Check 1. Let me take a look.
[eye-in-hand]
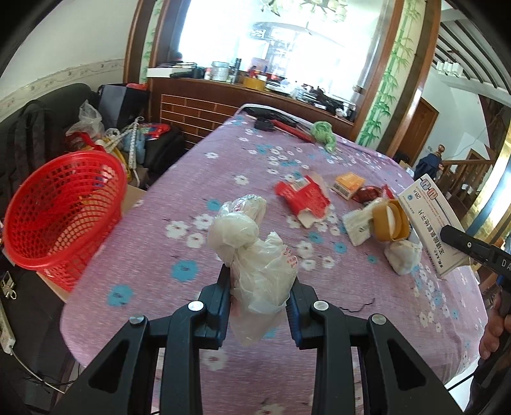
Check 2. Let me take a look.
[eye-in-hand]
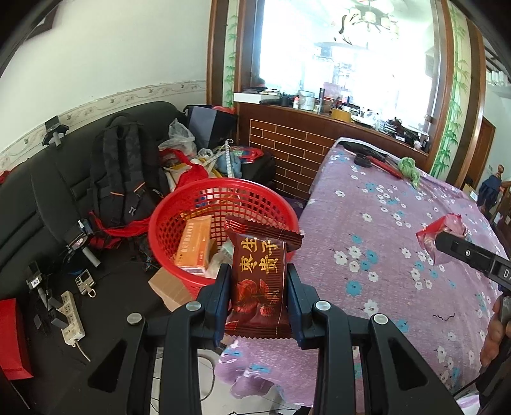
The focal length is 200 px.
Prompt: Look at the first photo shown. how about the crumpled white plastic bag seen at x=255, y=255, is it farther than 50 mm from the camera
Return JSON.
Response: {"result": true}

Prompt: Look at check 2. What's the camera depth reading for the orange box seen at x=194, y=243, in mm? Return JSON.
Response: {"result_mm": 285}

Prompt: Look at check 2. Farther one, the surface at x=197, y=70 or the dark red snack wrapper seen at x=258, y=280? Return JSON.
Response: {"result": "surface at x=197, y=70"}

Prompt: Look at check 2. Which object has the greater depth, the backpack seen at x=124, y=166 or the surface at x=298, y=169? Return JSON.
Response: {"result": "surface at x=298, y=169"}

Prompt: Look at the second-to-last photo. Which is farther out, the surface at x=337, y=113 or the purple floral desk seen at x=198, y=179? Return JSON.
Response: {"result": "surface at x=337, y=113"}

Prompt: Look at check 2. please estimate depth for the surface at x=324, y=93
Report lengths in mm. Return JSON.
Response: {"result_mm": 918}

